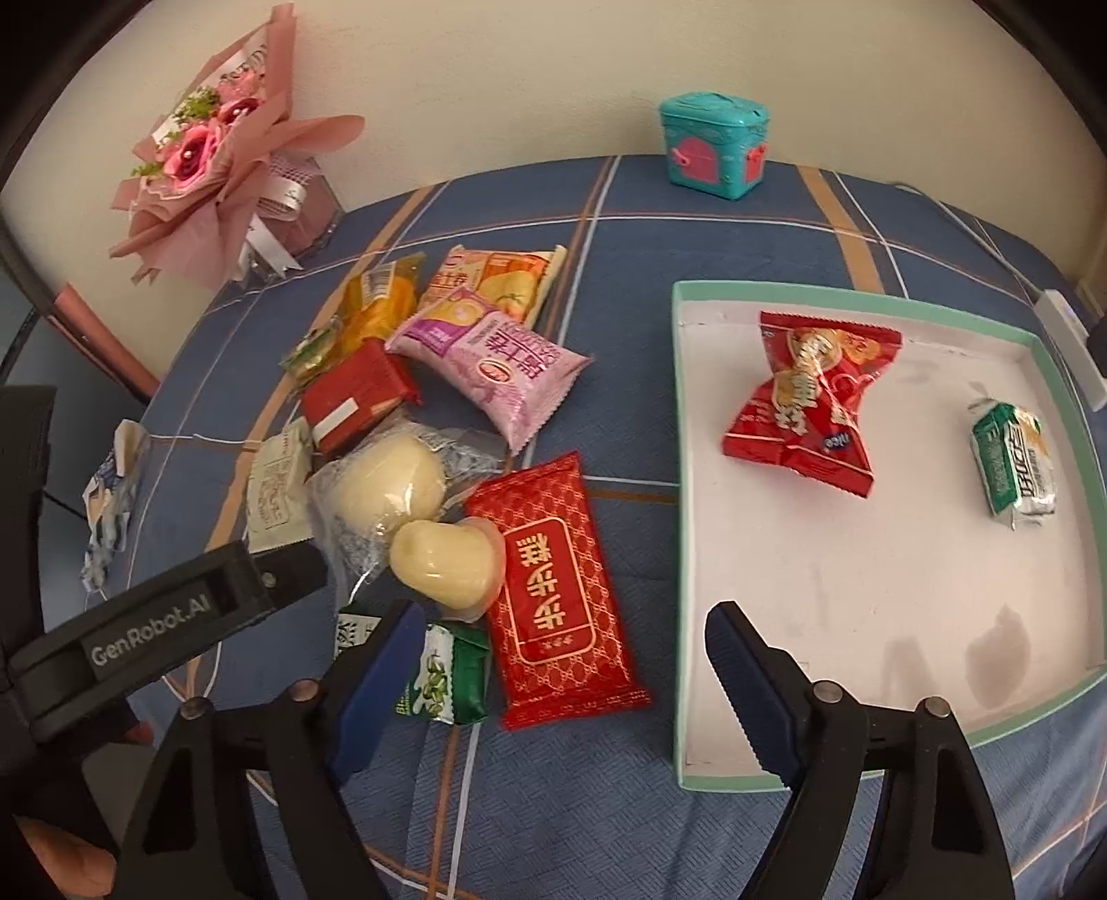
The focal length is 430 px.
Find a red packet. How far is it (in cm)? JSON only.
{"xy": [555, 626], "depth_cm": 16.4}
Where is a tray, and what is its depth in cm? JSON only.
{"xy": [901, 595], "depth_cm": 14.1}
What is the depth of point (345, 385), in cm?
21.9
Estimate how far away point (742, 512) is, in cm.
17.6
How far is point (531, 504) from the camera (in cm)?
19.1
